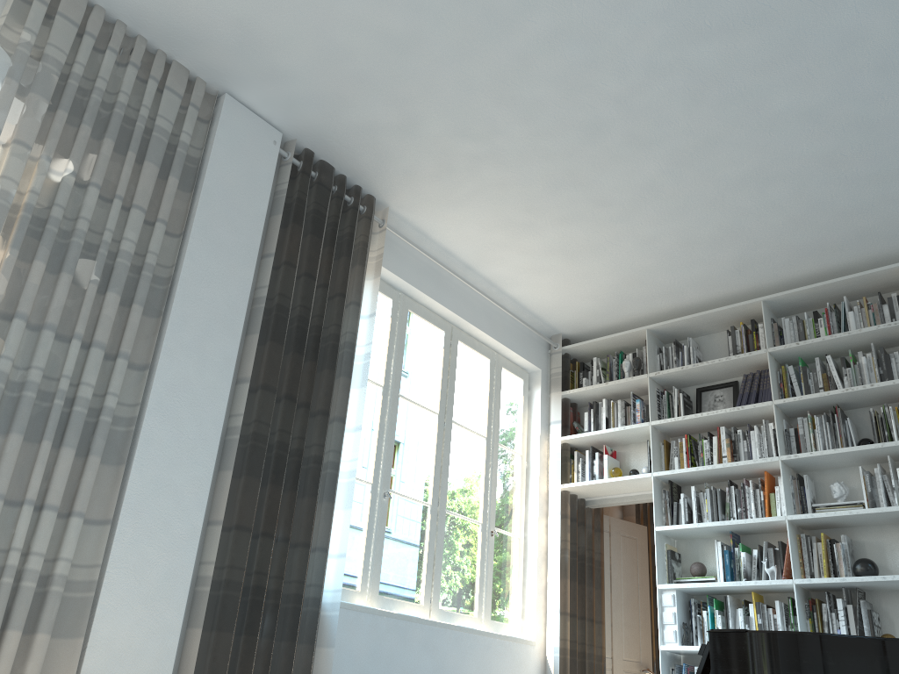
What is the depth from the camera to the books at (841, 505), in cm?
466.1
